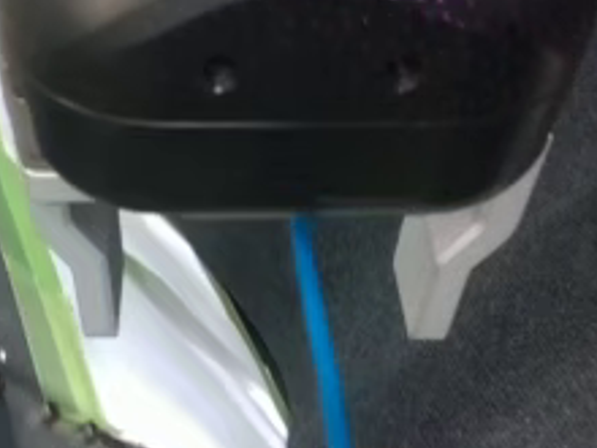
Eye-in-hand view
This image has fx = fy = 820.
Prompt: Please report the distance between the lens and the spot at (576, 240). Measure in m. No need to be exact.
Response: It's about 0.68 metres away.

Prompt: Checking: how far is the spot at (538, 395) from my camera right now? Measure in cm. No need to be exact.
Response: About 62 centimetres.

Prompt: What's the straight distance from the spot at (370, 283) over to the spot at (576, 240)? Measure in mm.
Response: That's roughly 220 millimetres.

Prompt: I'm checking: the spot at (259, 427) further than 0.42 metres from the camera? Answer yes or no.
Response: Yes

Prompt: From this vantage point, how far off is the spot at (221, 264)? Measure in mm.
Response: Around 912 millimetres.

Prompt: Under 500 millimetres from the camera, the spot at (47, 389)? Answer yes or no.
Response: Yes

